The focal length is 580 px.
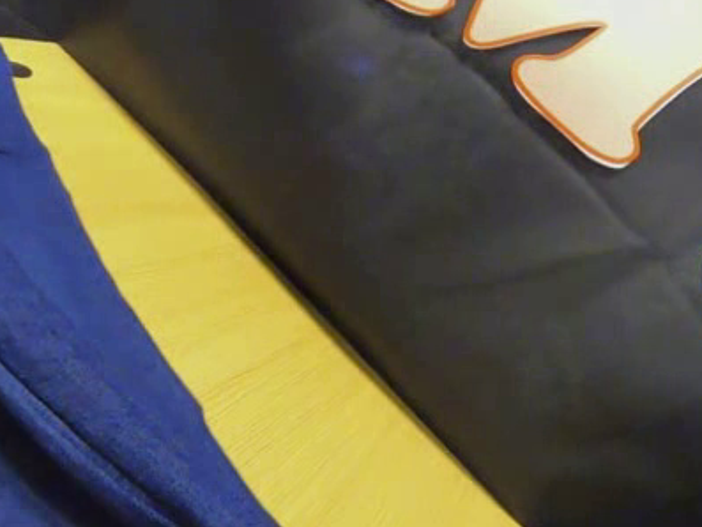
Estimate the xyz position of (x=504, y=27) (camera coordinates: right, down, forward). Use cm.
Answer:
(15.8, -32.1, 59.0)

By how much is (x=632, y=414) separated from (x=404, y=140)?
1.500ft

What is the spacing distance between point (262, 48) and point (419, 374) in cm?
53.1

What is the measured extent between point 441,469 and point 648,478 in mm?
277

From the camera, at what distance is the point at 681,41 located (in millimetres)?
533

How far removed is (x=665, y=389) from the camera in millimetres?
577

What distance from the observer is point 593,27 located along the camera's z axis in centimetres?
56.1

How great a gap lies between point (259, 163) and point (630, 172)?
1.469 feet

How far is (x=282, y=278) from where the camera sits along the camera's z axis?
74.1 centimetres

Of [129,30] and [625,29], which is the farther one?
[129,30]

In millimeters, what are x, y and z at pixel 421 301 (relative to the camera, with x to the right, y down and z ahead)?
(83, 50, 668)

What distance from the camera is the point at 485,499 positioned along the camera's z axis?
663 millimetres

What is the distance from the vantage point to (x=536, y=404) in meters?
0.640

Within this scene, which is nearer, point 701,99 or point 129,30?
point 701,99

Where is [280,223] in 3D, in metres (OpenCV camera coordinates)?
(-0.091, -0.061, 0.736)

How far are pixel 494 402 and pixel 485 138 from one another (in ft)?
1.175

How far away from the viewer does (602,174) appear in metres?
0.574

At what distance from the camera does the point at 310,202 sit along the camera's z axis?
0.712 meters

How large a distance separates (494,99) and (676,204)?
0.773 feet

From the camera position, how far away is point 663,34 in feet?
1.768
